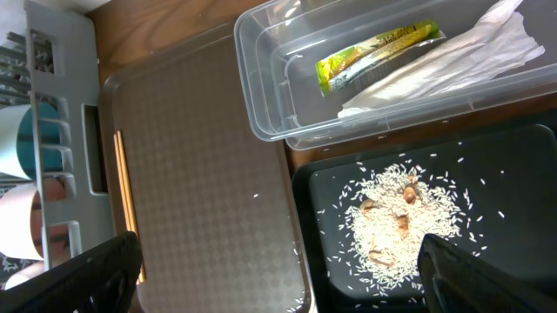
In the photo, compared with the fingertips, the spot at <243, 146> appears higher.
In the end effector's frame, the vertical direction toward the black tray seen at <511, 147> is down.
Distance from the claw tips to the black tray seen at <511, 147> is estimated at 11.8 in.
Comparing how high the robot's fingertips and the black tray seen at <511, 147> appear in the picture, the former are lower.
